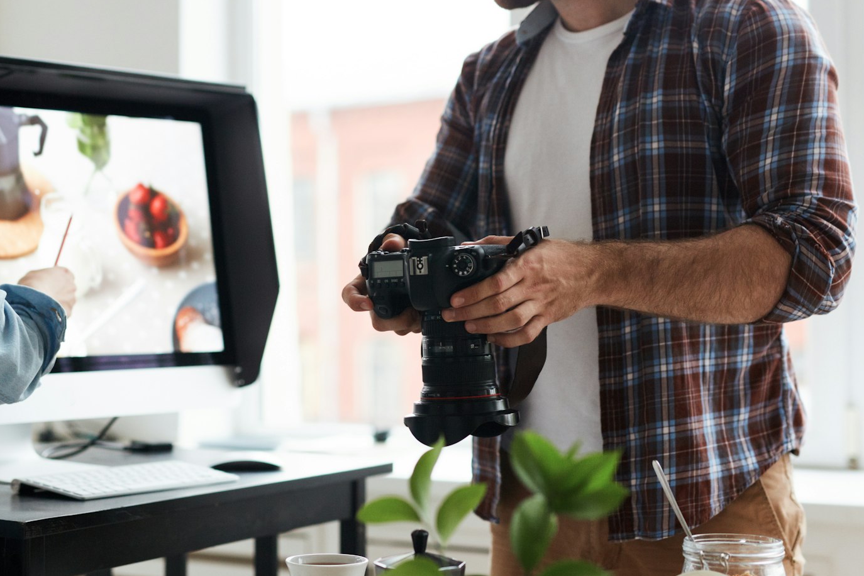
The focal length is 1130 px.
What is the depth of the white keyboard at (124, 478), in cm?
149.3
